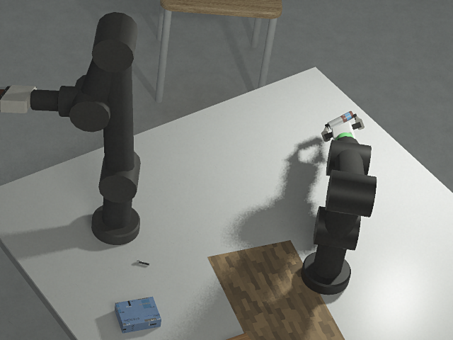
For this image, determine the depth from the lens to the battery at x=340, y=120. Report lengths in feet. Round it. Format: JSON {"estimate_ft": 11}
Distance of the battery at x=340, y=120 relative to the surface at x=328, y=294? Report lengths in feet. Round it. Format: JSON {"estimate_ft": 2}
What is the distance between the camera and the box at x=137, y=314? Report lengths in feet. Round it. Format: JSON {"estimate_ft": 10}
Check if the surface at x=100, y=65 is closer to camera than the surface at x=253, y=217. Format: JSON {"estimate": true}
